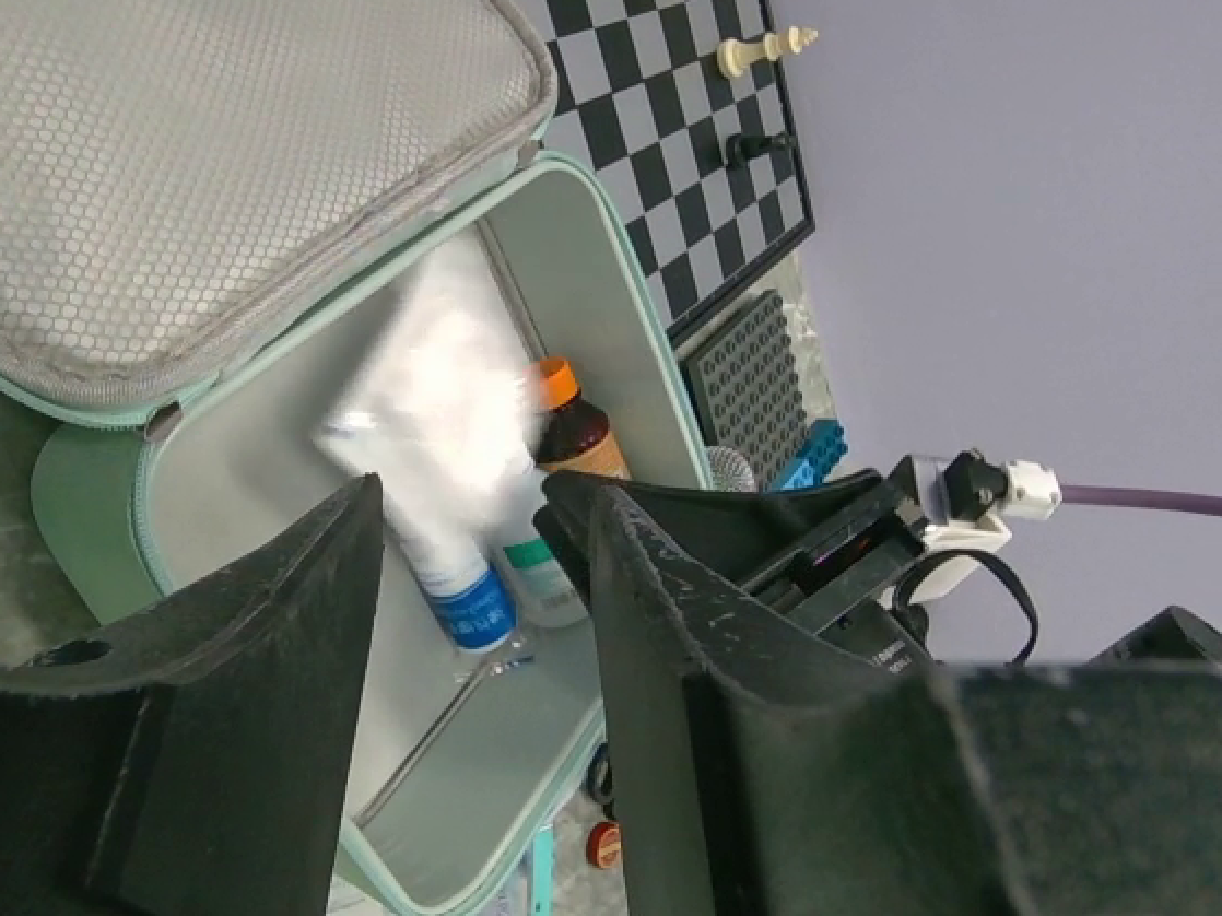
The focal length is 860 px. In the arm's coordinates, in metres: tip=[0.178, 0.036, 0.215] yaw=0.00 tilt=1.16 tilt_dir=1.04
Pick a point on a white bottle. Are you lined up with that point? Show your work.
White bottle: at (545, 591)
Spot straight below the gripper: (146, 471)
Error right in the picture ~ 0.212 m
Error up in the picture ~ -0.066 m
Picture right, in the arm's axes = (cos(yaw), sin(yaw)) = (cos(0.00), sin(0.00)) = (1.000, 0.000)
Picture up, in the arm's axes = (-sin(yaw), cos(yaw)) = (0.000, 1.000)
Move = error right * picture right + error up * picture up = 0.212 * (1.000, 0.000) + (-0.066) * (0.000, 1.000) = (0.212, -0.066) m
Target = tip + move = (0.178, 0.036) + (0.212, -0.066) = (0.390, -0.030) m
Distance to move = sqrt(0.212**2 + (-0.066)**2) = 0.222 m
Lined up (within 0.02 m)? 0.222 >= 0.02, so no
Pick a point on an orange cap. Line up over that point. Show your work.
Orange cap: at (558, 383)
Spot straight below the gripper: (146, 471)
Error right in the picture ~ 0.221 m
Error up in the picture ~ 0.034 m
Picture right, in the arm's axes = (cos(yaw), sin(yaw)) = (cos(0.00), sin(0.00)) = (1.000, 0.000)
Picture up, in the arm's axes = (-sin(yaw), cos(yaw)) = (0.000, 1.000)
Move = error right * picture right + error up * picture up = 0.221 * (1.000, 0.000) + 0.034 * (0.000, 1.000) = (0.221, 0.034) m
Target = tip + move = (0.178, 0.036) + (0.221, 0.034) = (0.399, 0.070) m
Distance to move = sqrt(0.221**2 + 0.034**2) = 0.224 m
Lined up to begin with (within 0.02 m)? 0.224 >= 0.02, so no
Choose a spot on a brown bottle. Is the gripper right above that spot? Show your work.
Brown bottle: at (578, 440)
Spot straight below the gripper: (146, 471)
Error right in the picture ~ 0.232 m
Error up in the picture ~ 0.007 m
Picture right, in the arm's axes = (cos(yaw), sin(yaw)) = (cos(0.00), sin(0.00)) = (1.000, 0.000)
Picture up, in the arm's axes = (-sin(yaw), cos(yaw)) = (0.000, 1.000)
Move = error right * picture right + error up * picture up = 0.232 * (1.000, 0.000) + 0.007 * (0.000, 1.000) = (0.232, 0.007) m
Target = tip + move = (0.178, 0.036) + (0.232, 0.007) = (0.410, 0.043) m
Distance to move = sqrt(0.232**2 + 0.007**2) = 0.232 m
Lined up (within 0.02 m)? 0.232 >= 0.02, so no
